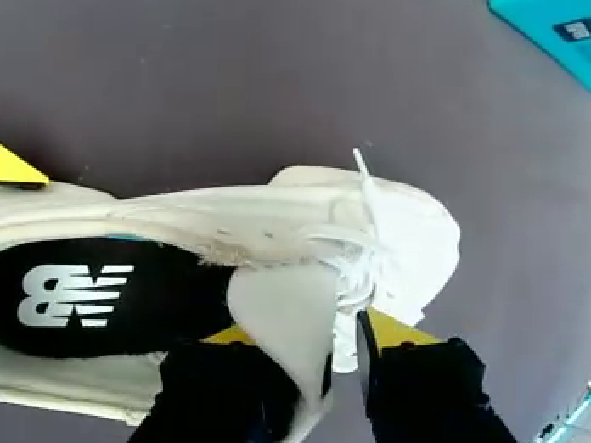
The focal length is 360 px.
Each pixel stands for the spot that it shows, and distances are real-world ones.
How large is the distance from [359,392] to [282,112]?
0.218 meters

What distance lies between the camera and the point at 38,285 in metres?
0.129

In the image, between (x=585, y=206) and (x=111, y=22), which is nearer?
(x=111, y=22)

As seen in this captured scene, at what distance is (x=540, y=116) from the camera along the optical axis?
13.75 inches

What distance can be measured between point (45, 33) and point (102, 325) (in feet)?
0.519

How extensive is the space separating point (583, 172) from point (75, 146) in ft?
2.067

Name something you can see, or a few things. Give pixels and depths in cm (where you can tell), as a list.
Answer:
- white tongue (279, 306)
- black insole (85, 296): 14.1 cm

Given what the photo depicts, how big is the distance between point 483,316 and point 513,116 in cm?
21.6

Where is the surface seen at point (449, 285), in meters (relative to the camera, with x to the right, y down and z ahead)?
(0.134, 0.060, 0.293)

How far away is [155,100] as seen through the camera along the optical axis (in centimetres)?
17.8

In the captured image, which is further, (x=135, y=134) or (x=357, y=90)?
(x=357, y=90)

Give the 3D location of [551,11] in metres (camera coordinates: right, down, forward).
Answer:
(0.272, -0.218, 0.259)

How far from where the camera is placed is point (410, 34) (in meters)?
0.248

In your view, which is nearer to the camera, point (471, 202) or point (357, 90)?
point (357, 90)

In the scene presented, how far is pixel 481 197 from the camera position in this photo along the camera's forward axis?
302mm

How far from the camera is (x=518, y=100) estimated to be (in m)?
0.324

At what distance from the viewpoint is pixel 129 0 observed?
161mm

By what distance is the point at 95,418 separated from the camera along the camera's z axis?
17.7 cm
